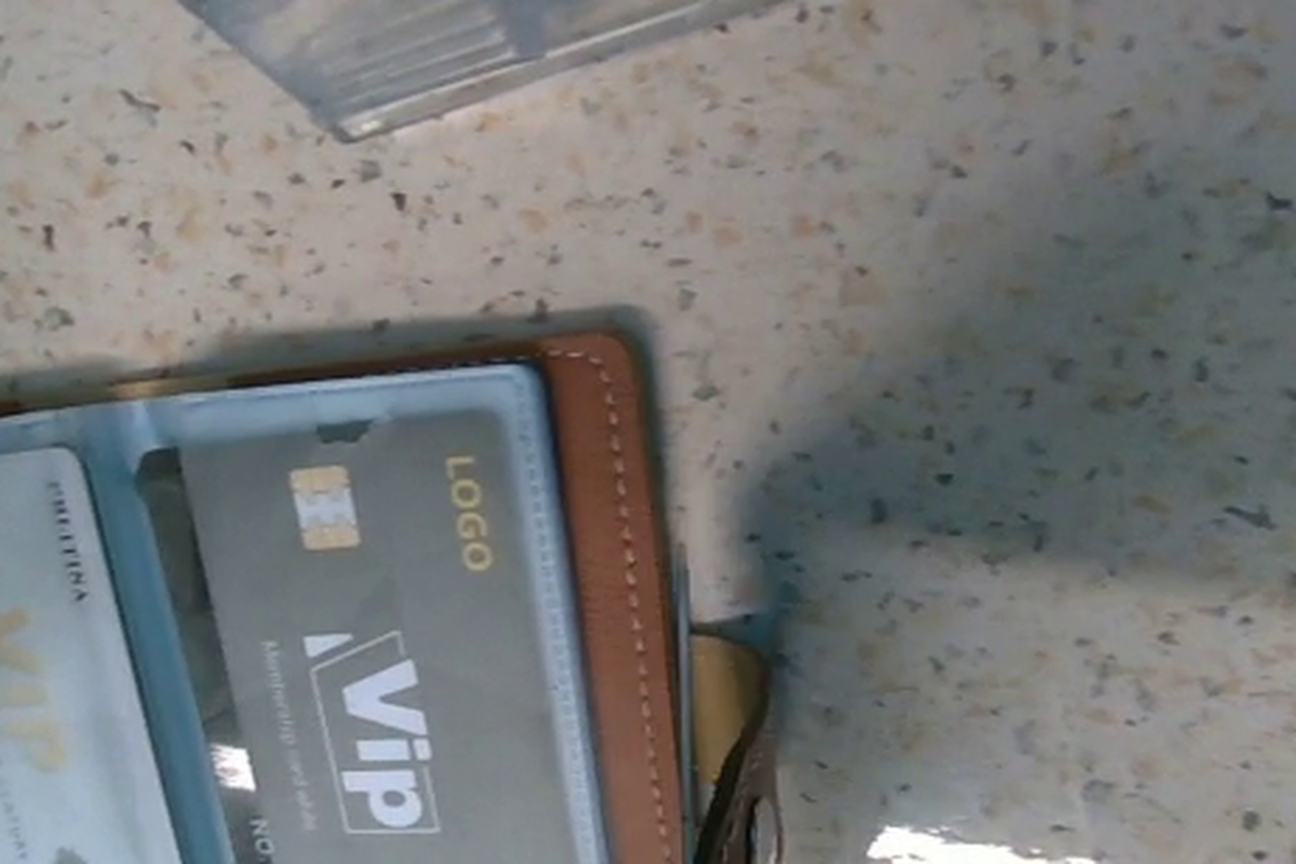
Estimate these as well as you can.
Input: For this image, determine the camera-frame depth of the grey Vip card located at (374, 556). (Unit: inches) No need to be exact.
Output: Approx. 6in.
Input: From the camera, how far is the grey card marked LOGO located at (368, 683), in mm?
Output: Approx. 151mm.
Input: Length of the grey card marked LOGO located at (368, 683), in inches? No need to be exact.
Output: Approx. 1in.
